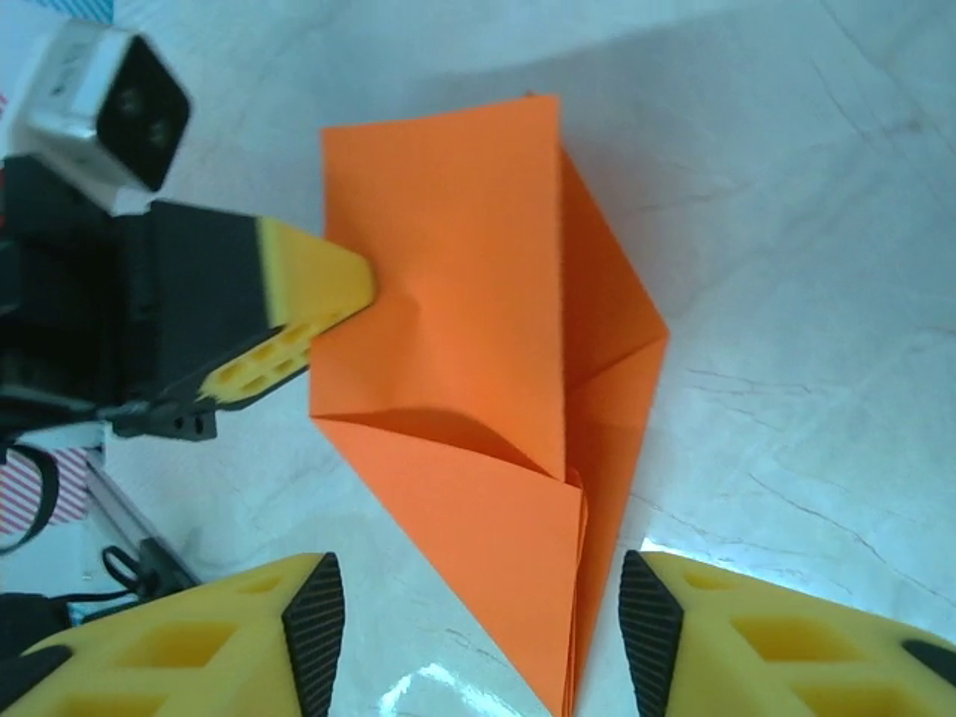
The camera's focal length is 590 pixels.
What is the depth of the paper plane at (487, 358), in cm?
18.7
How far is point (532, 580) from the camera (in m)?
0.187
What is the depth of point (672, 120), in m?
0.170
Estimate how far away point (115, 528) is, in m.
0.569
